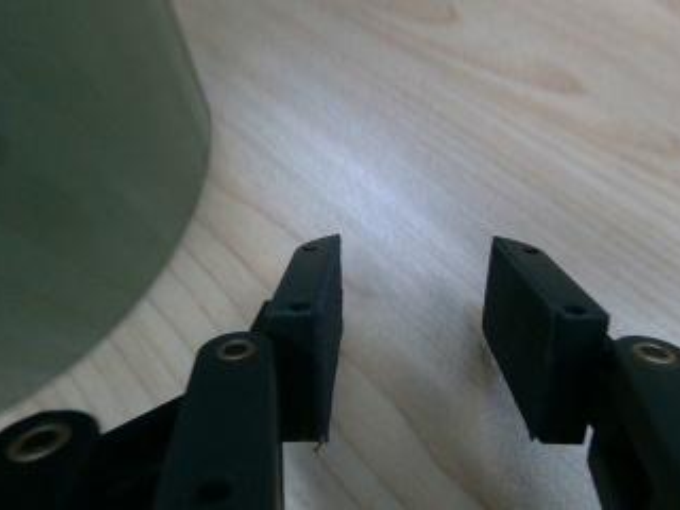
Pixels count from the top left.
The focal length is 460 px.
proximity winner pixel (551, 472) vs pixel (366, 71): Pixel (551, 472)
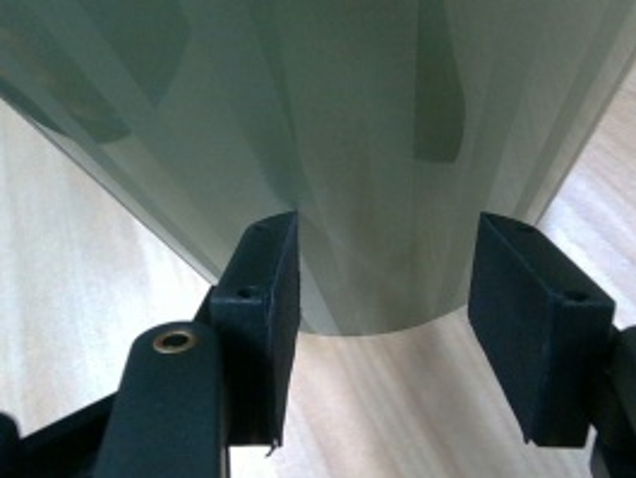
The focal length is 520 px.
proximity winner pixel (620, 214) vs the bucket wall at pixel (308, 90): The bucket wall at pixel (308, 90)
